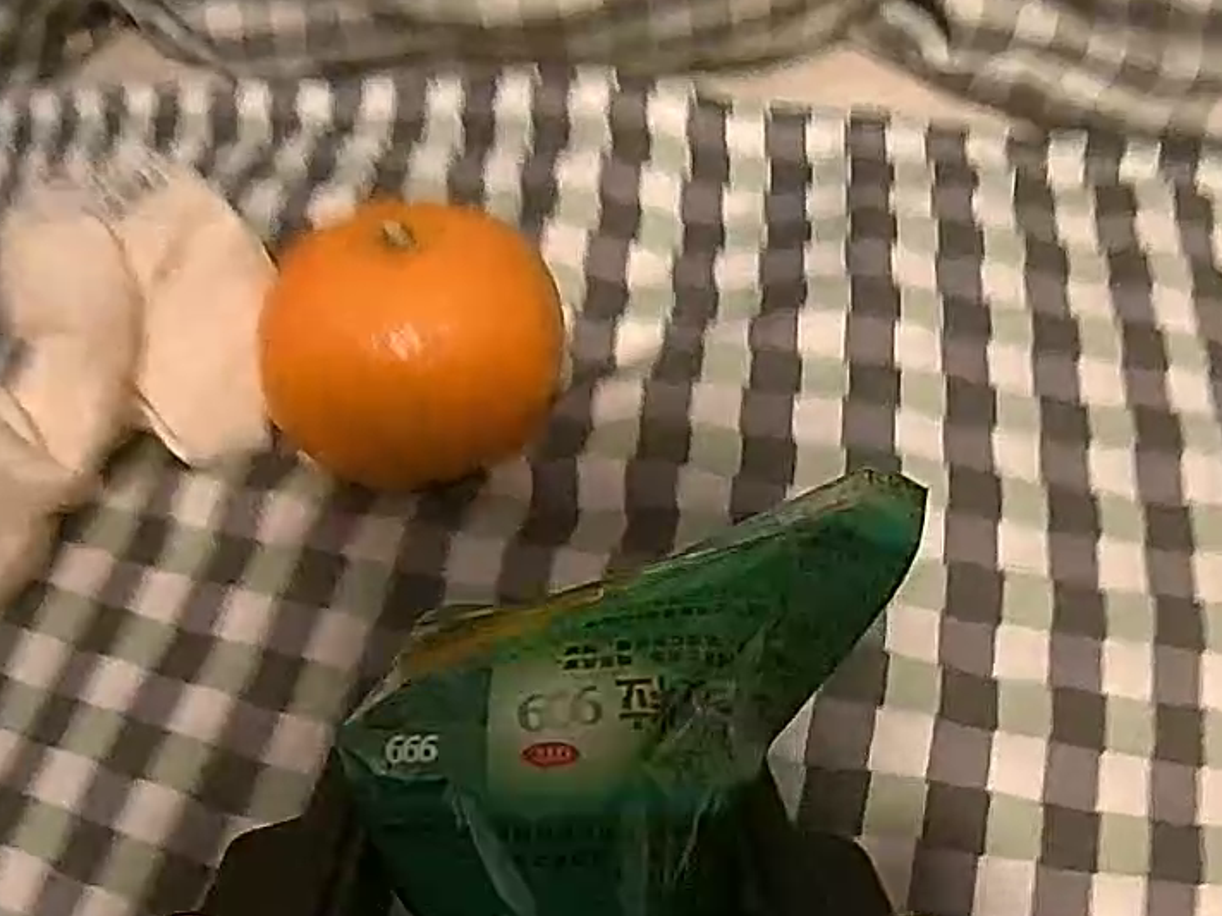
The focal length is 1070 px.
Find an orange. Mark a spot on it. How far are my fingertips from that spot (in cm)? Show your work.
Where the fingertips would meet: at (557, 762), depth ≈ 12.9 cm
Orange: at (409, 329), depth ≈ 17.3 cm
Forward = object depth − fingertip depth = 17.3 − 12.9 = 4.4 cm
Right of the fingertips ≈ -2.4 cm
Down from the fingertips ≈ -6.0 cm
Distance = √(forward² + right² + down²) = √(4.4² + (-2.4)² + (-6.0)²) = 7.8 cm
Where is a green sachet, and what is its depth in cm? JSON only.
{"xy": [552, 770], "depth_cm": 9.2}
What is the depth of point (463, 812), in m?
0.09
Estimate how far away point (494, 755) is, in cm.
9.4
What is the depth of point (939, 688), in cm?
15.6
